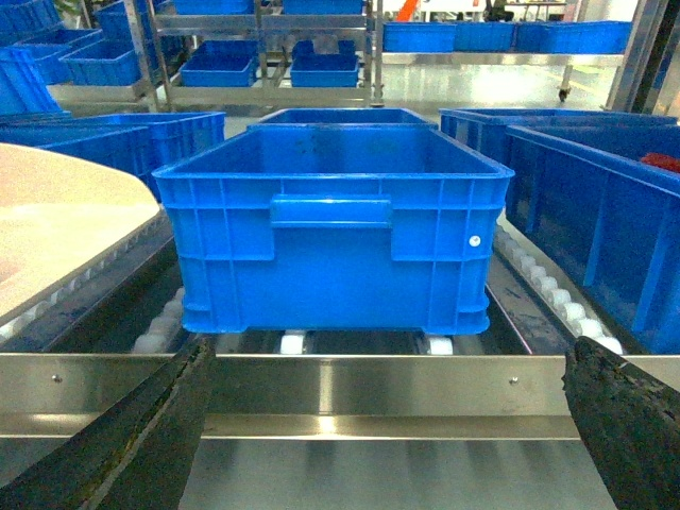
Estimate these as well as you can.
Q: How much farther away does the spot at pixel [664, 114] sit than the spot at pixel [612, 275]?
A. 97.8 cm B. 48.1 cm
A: B
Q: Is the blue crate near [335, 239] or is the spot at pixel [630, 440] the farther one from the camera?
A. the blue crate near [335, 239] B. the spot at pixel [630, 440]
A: A
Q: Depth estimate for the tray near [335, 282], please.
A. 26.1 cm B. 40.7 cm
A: B
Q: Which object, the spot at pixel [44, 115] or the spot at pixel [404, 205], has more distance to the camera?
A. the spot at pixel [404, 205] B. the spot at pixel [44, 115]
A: B
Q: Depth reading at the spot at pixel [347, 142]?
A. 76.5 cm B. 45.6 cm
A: A
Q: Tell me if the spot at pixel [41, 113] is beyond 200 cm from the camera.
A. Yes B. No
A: B
